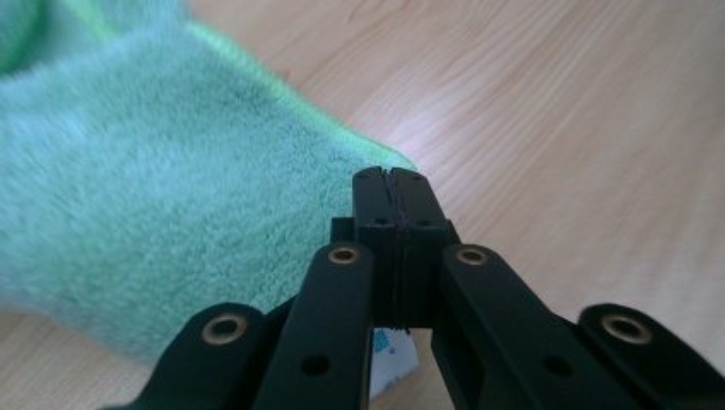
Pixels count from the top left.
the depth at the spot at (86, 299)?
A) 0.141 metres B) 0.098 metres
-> B)
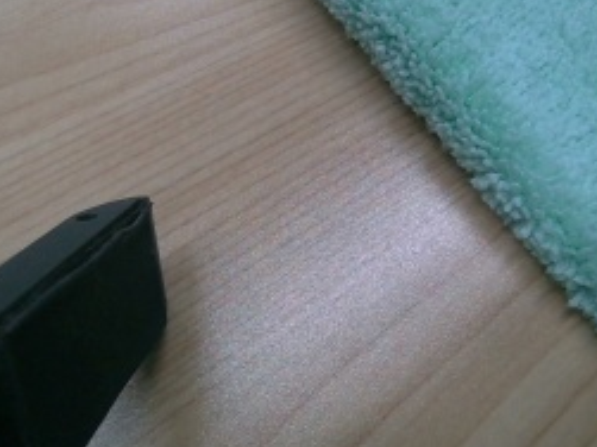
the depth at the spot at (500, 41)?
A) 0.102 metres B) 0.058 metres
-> A)
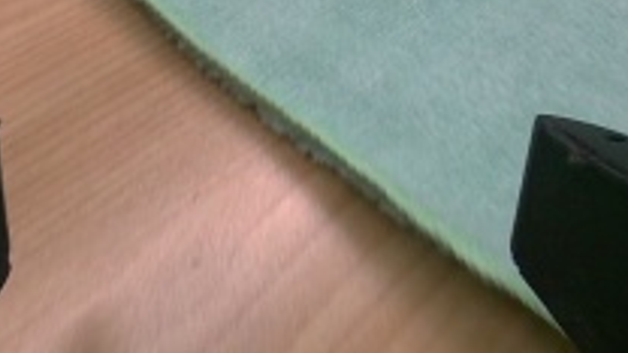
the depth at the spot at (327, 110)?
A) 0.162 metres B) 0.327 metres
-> A)
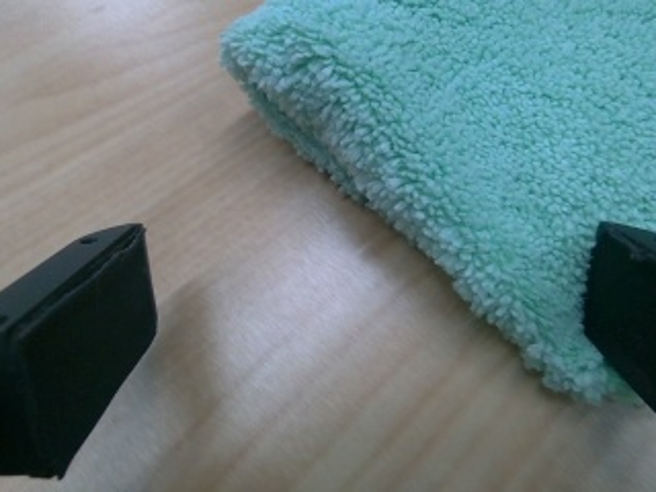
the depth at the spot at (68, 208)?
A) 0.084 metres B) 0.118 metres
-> B)
